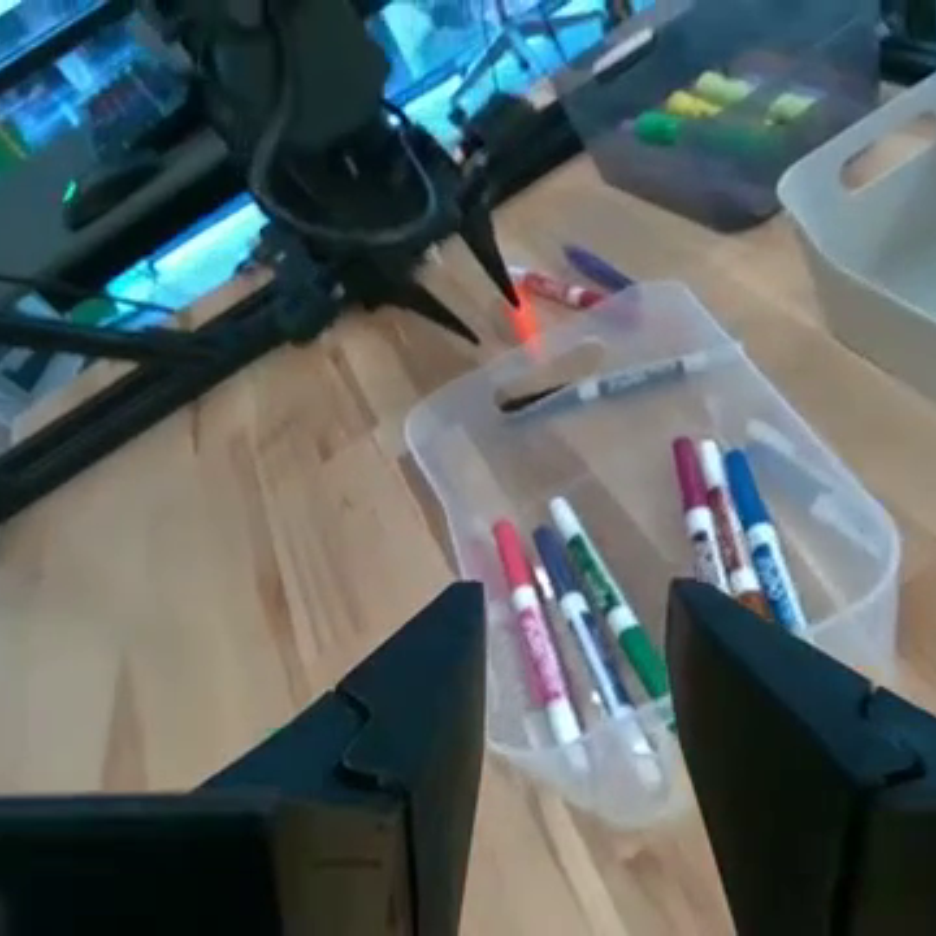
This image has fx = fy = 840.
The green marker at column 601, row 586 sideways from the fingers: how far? right 3.0 cm
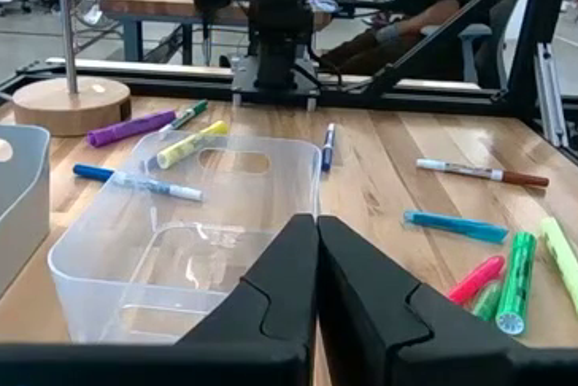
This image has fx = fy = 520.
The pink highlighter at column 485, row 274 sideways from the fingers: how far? right 14.6 cm
